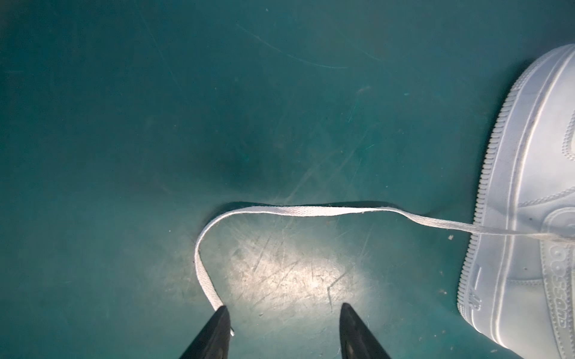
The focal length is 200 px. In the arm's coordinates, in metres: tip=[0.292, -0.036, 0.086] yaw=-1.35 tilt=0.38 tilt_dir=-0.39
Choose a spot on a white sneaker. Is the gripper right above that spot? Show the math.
White sneaker: pixel (516, 297)
Where the gripper would land: (259, 246)
Error right in the image ~ 0.226 m
Error up in the image ~ -0.047 m
Image right, in the arm's axes = (cos(yaw), sin(yaw)) = (cos(-1.35), sin(-1.35)) = (0.219, -0.976)
Image up, in the arm's axes = (-sin(yaw), cos(yaw)) = (0.976, 0.219)
Move = error right * image right + error up * image up = 0.226 * (0.219, -0.976) + (-0.047) * (0.976, 0.219) = (0.004, -0.231) m
Target = tip + move = (0.292, -0.036) + (0.004, -0.231) = (0.296, -0.267) m
Length of the move = sqrt(0.004**2 + (-0.231)**2) = 0.231 m
Lined up (within 0.02 m)? 0.231 >= 0.02, so no
